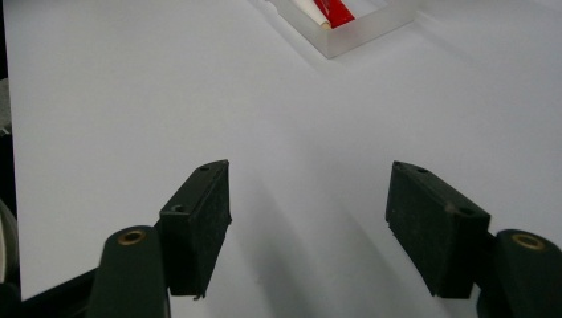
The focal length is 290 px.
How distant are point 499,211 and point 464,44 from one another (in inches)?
4.23

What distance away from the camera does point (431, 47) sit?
172mm

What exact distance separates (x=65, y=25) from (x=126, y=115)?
15.7 centimetres

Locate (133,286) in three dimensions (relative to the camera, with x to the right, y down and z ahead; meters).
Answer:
(-0.026, 0.022, 0.050)

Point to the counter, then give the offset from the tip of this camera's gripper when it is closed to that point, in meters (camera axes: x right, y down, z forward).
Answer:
[133, 100], offset (-0.104, -0.045, 0.074)

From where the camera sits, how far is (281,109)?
6.36 inches

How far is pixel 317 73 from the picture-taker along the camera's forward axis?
0.173m

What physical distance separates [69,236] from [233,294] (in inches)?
3.49

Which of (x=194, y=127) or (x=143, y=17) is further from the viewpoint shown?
(x=143, y=17)

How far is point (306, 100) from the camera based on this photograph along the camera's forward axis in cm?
16.2

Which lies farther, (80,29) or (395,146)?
(80,29)

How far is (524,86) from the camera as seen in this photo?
0.477 ft

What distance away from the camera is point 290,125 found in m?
0.154

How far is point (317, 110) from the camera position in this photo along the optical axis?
157mm

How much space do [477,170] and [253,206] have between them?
99 millimetres

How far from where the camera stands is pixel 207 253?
0.074m

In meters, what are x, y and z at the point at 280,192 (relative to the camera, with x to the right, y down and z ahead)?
(0.000, 0.016, 0.133)

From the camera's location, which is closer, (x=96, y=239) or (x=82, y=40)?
(x=96, y=239)
